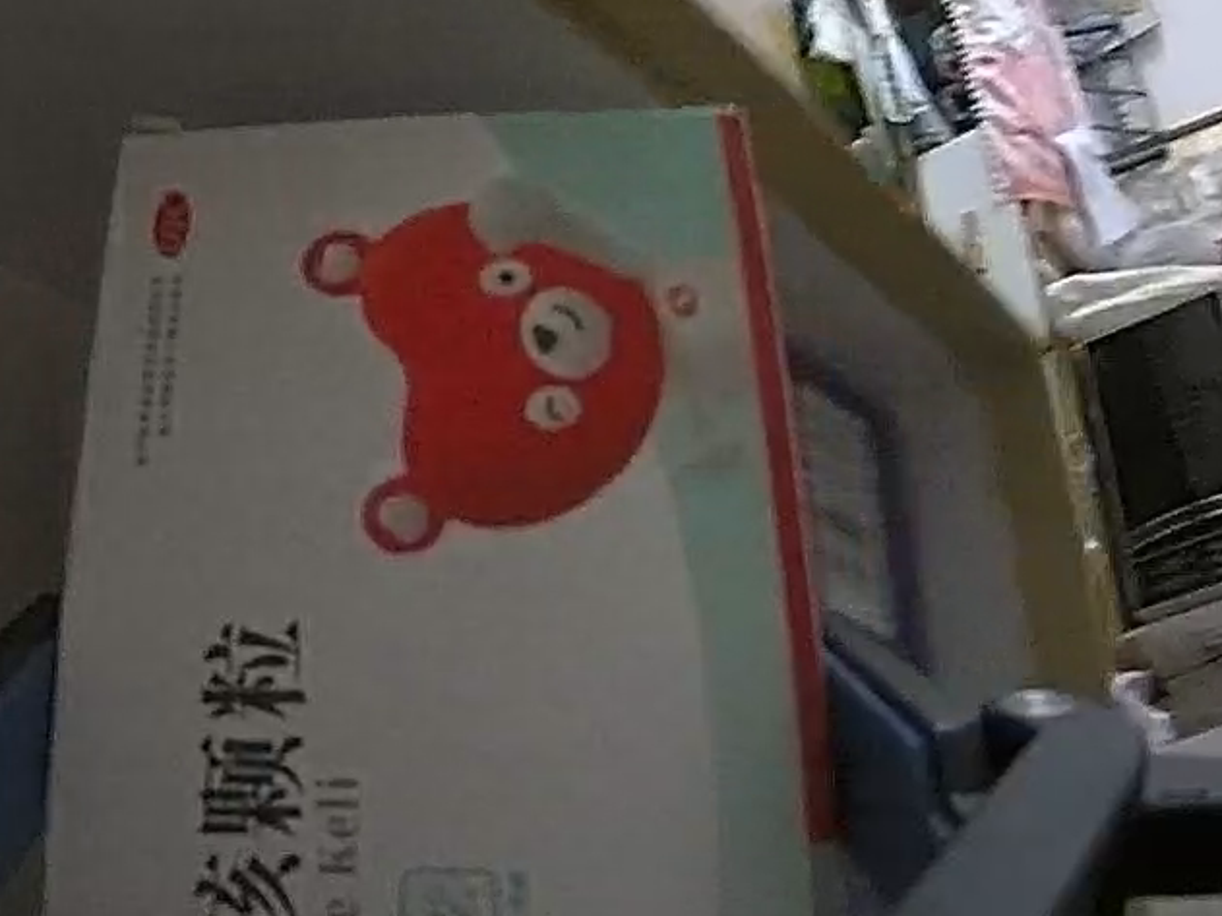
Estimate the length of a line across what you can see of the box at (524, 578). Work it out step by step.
Actual span ≈ 6.9 cm
Opposite edges: (67, 587), (807, 573)
Apparent span = √((807 − 67)² + (587 − 573)²) = 740 px
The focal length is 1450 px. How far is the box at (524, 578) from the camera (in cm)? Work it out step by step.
Depth = focal length × actual span ÷ apparent span = 1450 × 6.9 ÷ 740 = 13.5 cm
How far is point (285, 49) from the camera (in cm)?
20.0
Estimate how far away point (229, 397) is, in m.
0.14
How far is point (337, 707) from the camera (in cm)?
12.6
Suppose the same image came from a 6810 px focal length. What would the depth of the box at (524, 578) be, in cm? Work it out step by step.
Depth = focal length × actual span ÷ apparent span = 6810 × 6.9 ÷ 740 = 63.5 cm
